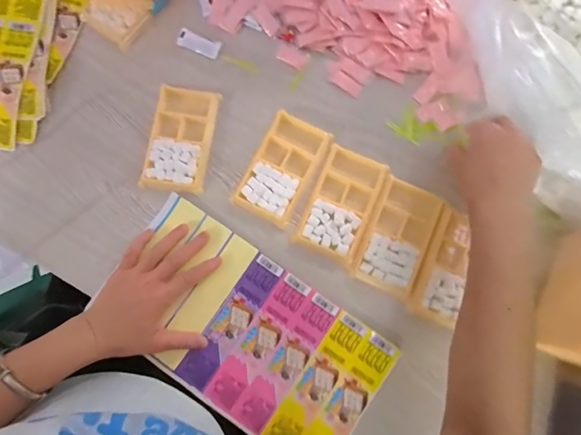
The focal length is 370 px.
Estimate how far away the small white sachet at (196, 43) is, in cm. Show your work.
Endpoints: (178, 35), (219, 52)
Physical size ≈ 5.8 cm
Size in the image = sqrt((219 - 178)^2 + (52 - 35)^2) = 44 px
Distance from the camera = focal length * physical size / size in the image = 370 * 5.8 / 44 = 48.8 cm
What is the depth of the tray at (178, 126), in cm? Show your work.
Endpoints: (191, 89), (170, 190)
Physical size ≈ 12.8 cm
Size in the image = sqrt((191 - 170)^2 + (190 - 89)^2) = 103 px
Distance from the camera = focal length * physical size / size in the image = 370 * 12.8 / 103 = 46.0 cm
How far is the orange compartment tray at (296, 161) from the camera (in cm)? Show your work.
Endpoints: (307, 123), (258, 215)
Physical size ≈ 13.2 cm
Size in the image = sqrt((307 - 258)^2 + (215 - 123)^2) = 104 px
Distance from the camera = focal length * physical size / size in the image = 370 * 13.2 / 104 = 47.0 cm
